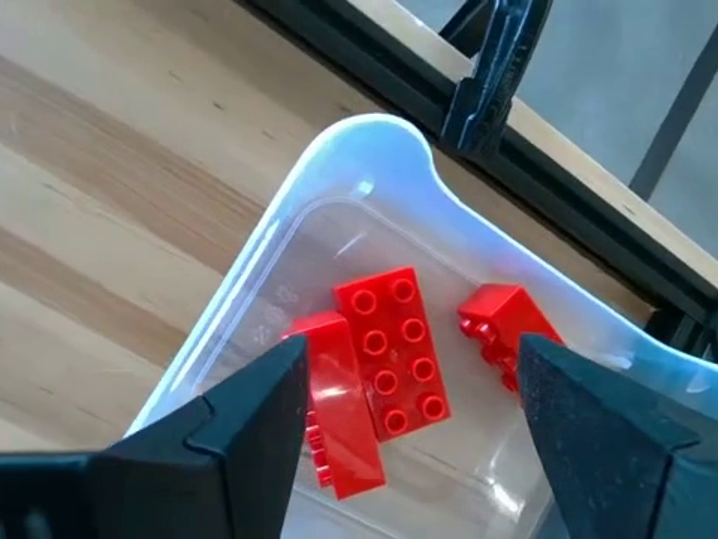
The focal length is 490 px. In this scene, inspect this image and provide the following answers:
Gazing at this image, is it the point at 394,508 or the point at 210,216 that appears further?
the point at 394,508

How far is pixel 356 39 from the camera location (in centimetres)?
19.6

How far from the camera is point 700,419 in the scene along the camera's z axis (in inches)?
2.59

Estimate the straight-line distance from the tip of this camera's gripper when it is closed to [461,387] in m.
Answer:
0.129

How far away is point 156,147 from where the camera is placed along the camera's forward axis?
7.67 inches

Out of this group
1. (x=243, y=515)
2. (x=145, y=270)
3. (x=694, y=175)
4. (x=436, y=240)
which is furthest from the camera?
(x=694, y=175)

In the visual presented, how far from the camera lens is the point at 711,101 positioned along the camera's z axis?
50.75 inches

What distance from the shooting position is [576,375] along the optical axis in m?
0.081

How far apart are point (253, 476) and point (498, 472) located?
19.3cm

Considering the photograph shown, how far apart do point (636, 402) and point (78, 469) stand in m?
0.071

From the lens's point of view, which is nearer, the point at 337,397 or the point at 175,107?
the point at 337,397

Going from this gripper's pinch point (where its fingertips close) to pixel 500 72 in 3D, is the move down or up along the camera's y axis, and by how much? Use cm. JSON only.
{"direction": "up", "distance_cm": 9.3}

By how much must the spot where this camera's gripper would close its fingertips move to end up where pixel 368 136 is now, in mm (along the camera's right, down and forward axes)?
(-11, -57, 32)

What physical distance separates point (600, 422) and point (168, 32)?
204 mm

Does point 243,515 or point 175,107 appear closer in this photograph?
point 243,515

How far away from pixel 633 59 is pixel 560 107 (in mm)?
268

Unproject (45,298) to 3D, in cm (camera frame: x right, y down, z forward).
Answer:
(-12.0, 1.1, 18.7)

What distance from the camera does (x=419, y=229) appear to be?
0.217m

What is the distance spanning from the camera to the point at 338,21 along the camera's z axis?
194mm

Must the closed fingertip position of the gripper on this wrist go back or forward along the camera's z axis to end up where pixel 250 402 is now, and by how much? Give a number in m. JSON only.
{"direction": "back", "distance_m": 0.036}

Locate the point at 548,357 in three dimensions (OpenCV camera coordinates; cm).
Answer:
(3.6, 1.7, 9.1)

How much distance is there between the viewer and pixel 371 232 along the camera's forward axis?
21.2 cm

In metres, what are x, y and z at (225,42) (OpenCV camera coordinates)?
(-0.055, -0.093, 0.199)

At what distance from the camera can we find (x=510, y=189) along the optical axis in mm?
214

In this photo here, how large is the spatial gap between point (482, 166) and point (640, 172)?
4.098 ft

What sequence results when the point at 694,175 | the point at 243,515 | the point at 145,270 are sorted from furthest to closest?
the point at 694,175, the point at 145,270, the point at 243,515

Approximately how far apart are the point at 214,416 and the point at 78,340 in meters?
0.151
